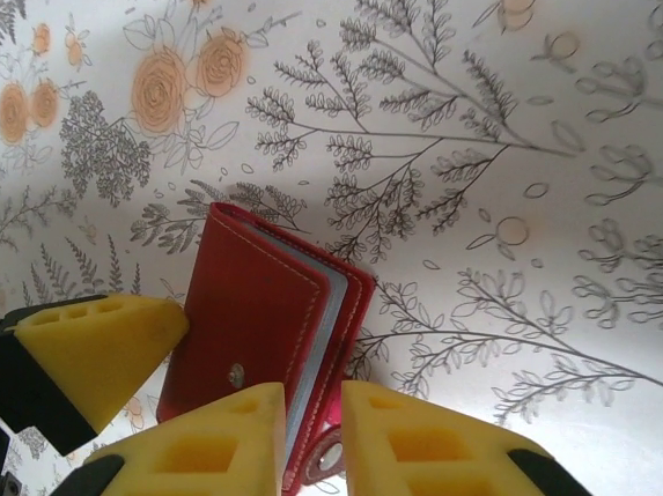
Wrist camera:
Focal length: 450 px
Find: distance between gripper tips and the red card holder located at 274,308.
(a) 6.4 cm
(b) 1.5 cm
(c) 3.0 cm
a
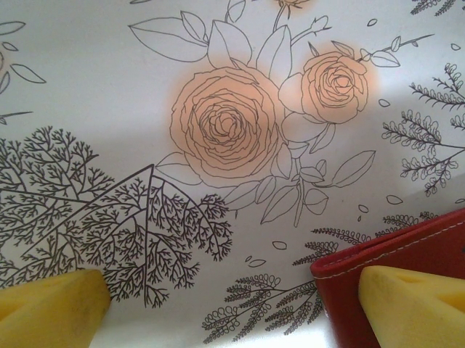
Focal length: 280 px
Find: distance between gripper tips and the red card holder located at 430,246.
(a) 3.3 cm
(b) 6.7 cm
b
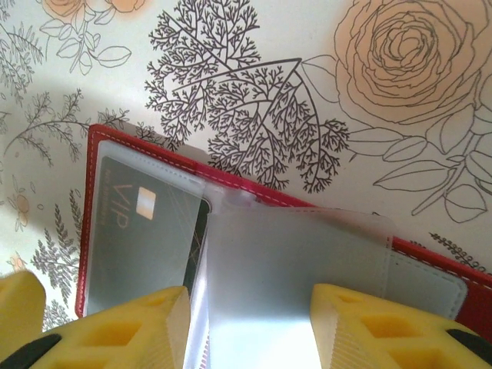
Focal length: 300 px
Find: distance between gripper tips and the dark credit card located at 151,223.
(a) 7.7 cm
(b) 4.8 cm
b
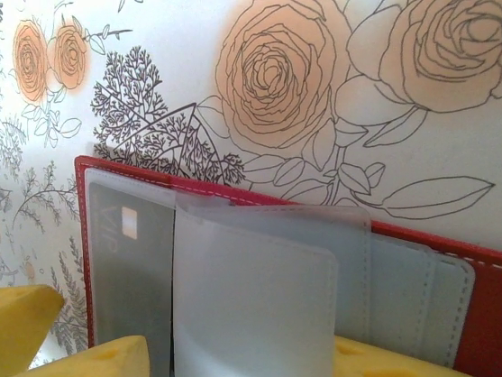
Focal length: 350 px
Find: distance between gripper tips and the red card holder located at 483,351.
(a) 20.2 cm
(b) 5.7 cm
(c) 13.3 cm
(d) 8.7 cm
b
